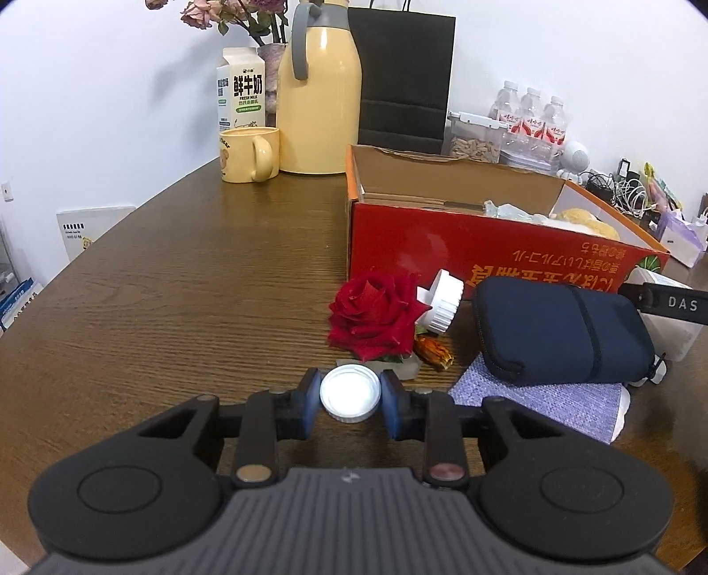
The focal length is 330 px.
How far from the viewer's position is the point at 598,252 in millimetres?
217

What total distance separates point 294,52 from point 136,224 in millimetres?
316

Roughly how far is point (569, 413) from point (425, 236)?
143 millimetres

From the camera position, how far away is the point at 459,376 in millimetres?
185

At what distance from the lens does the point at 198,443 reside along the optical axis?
69mm

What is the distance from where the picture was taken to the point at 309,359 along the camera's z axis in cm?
19.2

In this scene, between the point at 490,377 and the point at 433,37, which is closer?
the point at 490,377

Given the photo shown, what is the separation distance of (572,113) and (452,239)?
758mm

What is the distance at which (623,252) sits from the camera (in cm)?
21.6

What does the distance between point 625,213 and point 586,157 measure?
0.185 m

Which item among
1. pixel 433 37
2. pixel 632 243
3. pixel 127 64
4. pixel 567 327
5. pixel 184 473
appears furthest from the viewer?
pixel 127 64

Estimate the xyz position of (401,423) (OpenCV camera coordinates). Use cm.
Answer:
(1.5, 4.0, 9.7)

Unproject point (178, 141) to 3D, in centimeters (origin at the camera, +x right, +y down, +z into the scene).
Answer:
(-45.2, -40.3, 70.9)

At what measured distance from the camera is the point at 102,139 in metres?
0.685

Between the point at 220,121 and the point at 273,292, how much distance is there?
1.621 feet

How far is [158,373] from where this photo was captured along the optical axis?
17.0 cm

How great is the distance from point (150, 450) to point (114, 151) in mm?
1022

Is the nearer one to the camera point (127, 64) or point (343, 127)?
point (343, 127)

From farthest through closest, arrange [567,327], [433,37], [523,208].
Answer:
[433,37] → [523,208] → [567,327]

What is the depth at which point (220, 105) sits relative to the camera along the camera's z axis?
0.525 m

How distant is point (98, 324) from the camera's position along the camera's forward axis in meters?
0.197

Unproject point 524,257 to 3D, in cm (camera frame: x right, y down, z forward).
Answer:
(12.8, -2.9, 22.1)

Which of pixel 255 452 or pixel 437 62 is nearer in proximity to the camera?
pixel 255 452
